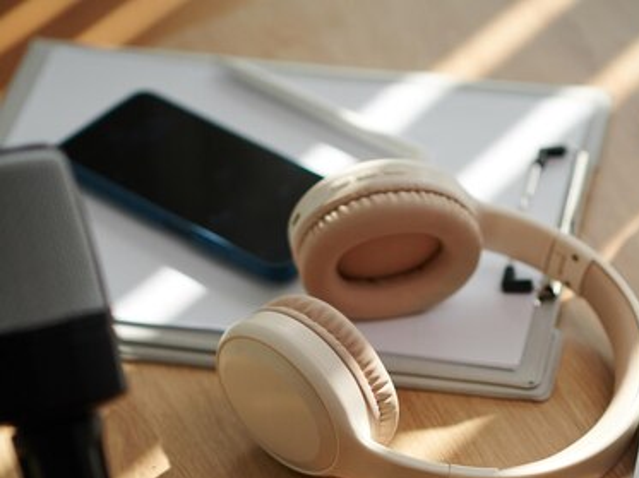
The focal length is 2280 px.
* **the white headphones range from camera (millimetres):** 1014
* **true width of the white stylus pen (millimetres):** 10
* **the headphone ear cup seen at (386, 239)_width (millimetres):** 81
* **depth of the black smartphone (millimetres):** 1080
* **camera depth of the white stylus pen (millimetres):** 1130
